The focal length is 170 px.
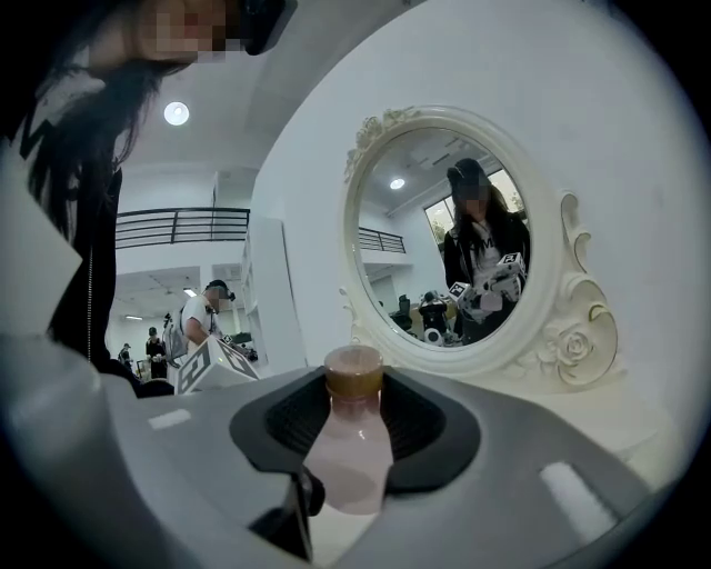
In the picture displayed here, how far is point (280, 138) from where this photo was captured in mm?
1364

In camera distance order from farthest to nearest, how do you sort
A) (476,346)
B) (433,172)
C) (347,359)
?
(433,172) > (476,346) > (347,359)

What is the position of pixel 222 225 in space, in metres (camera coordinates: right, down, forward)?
(-2.827, -1.251, 2.959)

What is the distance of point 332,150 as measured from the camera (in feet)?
2.090

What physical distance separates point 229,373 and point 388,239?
0.449 metres

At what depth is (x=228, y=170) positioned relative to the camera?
129.76 inches

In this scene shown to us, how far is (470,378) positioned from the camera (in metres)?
0.270

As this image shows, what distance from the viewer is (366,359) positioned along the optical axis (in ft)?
0.324

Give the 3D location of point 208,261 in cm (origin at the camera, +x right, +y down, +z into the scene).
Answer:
(-265.9, -39.6, 248.0)

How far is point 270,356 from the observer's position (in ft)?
3.075

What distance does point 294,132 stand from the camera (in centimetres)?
102.8

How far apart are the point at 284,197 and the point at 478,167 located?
1306mm

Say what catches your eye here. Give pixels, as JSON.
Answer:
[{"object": "small bottle", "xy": [350, 461]}]

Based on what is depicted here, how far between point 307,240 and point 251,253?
1.508 feet

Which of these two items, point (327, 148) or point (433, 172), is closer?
point (433, 172)

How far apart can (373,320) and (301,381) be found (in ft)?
1.327

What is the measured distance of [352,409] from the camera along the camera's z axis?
0.095 metres

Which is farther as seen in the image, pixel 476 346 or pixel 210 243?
pixel 210 243
